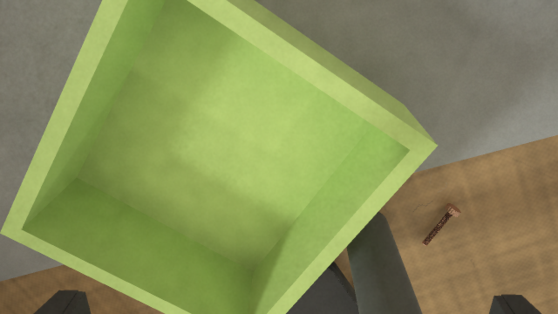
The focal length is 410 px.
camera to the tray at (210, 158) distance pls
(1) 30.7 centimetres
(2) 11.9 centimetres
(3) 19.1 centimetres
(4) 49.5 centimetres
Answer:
3
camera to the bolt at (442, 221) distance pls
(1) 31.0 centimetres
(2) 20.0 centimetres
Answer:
2
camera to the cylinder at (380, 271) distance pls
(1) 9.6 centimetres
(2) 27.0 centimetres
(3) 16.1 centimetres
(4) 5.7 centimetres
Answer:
3
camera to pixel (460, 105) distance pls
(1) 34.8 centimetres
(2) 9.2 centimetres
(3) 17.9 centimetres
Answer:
3
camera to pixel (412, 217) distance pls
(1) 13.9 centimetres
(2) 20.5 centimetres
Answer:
2
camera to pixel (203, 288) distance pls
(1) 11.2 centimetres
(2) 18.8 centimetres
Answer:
2
